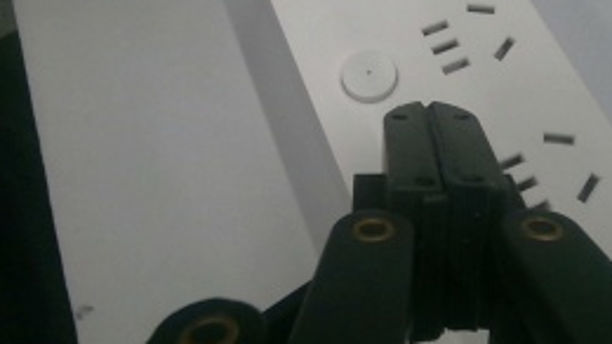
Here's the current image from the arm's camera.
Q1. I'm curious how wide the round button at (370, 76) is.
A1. 0.014 m

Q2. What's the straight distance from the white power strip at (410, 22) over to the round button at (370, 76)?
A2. 0.021 m

